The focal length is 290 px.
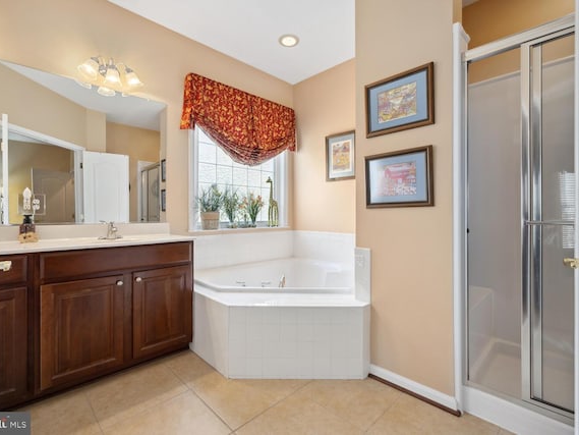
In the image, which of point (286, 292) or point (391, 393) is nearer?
point (391, 393)

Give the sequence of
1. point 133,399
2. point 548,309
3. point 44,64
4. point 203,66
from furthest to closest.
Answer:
1. point 203,66
2. point 44,64
3. point 133,399
4. point 548,309

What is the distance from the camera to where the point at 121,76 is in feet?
7.66

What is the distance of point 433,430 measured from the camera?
1.49 metres

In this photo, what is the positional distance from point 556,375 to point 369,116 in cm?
170

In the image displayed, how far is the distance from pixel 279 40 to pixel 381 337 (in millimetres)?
2629

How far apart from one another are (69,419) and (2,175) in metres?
1.51

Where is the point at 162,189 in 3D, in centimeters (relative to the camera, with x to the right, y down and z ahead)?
(-112, -24, 256)

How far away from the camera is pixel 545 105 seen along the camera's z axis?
1437 millimetres

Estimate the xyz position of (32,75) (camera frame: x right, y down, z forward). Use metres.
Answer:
(-1.75, -0.96, 1.97)

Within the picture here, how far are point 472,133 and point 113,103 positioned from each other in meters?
2.55

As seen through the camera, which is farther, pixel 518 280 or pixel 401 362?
pixel 401 362

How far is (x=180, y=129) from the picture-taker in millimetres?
2668

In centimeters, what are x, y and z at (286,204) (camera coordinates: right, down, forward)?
(-4, -16, 359)

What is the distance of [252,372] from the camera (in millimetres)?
1925

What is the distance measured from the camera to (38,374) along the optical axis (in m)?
1.59

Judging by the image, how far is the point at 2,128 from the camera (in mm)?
1844

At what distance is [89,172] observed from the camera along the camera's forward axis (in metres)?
2.20

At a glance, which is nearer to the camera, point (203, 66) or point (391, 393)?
point (391, 393)

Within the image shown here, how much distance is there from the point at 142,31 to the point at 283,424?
9.93 ft

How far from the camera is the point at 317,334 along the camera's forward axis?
6.28 feet

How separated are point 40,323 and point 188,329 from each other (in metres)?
0.91

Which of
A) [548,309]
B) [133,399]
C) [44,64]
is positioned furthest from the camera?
[44,64]
